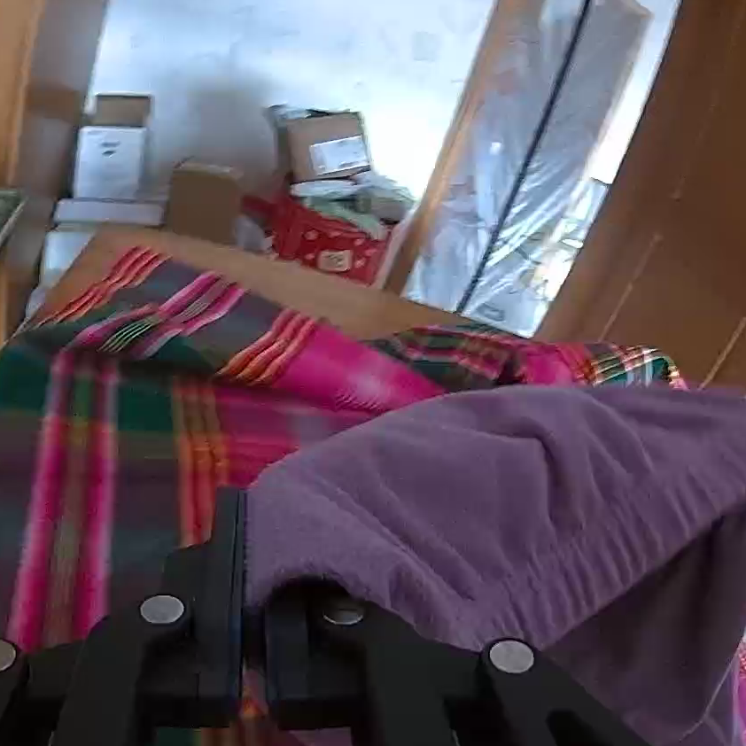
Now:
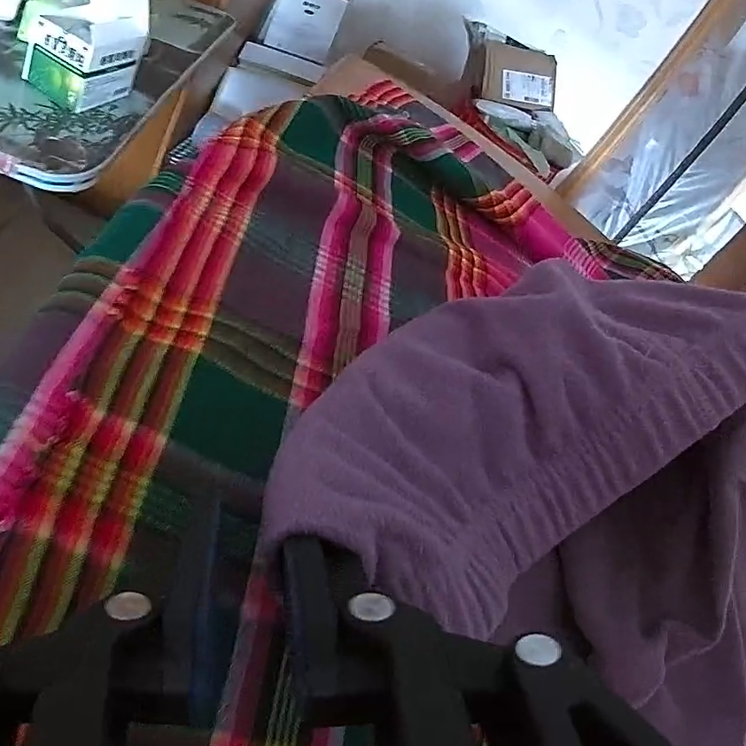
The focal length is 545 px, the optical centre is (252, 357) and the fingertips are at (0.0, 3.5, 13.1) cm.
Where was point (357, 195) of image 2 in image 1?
[69, 434]
